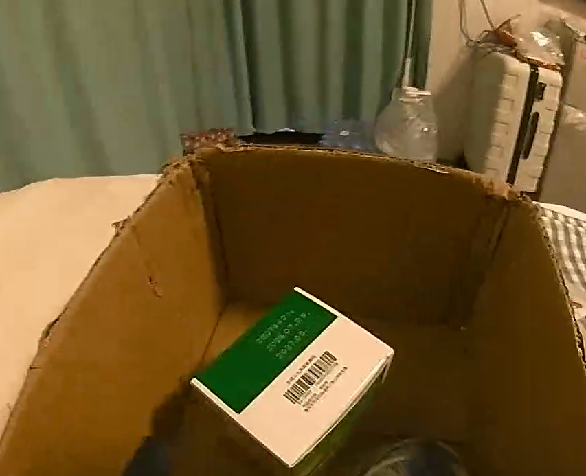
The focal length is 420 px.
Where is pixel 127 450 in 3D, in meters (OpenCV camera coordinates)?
(-0.090, 0.110, 0.193)

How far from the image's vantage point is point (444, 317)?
1.023ft

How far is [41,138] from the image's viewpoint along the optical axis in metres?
0.725

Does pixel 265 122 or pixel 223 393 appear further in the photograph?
pixel 265 122

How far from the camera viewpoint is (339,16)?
5.778 ft

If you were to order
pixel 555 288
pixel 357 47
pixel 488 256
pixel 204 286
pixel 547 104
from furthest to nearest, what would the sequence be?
pixel 357 47
pixel 547 104
pixel 204 286
pixel 488 256
pixel 555 288

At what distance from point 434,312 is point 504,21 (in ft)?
6.092

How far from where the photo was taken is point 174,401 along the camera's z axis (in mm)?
255

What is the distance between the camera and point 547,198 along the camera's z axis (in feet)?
5.329

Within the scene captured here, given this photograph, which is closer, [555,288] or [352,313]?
[555,288]

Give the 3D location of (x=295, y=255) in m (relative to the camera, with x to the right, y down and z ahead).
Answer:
(0.001, 0.013, 0.305)

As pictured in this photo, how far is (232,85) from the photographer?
193.2 cm

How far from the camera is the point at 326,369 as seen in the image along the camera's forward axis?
21.5 centimetres

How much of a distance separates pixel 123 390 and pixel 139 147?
1.010m

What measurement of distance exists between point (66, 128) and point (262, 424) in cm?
82.5

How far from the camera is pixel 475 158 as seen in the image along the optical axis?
171.7 centimetres

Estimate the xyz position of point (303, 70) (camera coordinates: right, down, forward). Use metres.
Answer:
(0.053, -0.818, 1.936)

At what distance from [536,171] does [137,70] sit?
1519 millimetres

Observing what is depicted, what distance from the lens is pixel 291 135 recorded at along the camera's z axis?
7.014ft

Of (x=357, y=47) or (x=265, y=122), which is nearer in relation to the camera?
(x=357, y=47)

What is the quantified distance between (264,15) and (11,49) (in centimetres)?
141.7

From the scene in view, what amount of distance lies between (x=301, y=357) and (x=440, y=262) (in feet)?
0.410

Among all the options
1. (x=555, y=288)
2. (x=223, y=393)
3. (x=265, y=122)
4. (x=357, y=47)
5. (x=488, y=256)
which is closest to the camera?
(x=555, y=288)
